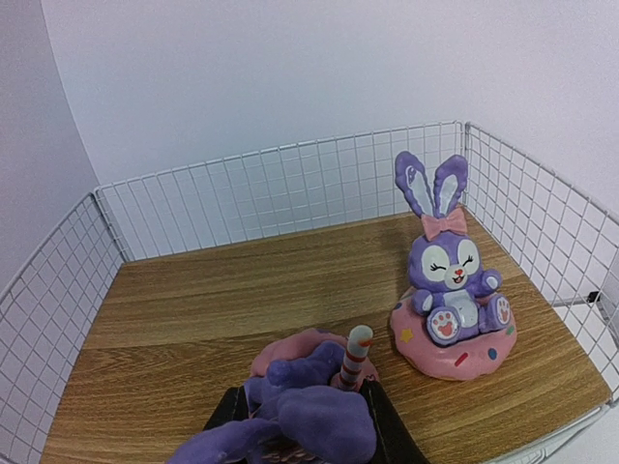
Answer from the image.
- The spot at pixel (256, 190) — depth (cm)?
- Approximately 60.6 centimetres.
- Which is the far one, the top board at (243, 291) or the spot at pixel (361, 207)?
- The spot at pixel (361, 207), it's more distant.
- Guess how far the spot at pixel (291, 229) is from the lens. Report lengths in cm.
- Roughly 63.9 centimetres from the viewpoint.
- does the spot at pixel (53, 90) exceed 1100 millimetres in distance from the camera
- No
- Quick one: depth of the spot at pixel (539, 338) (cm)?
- Maybe 13.5 centimetres.
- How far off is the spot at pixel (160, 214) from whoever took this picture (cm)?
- About 67.6 centimetres from the camera.
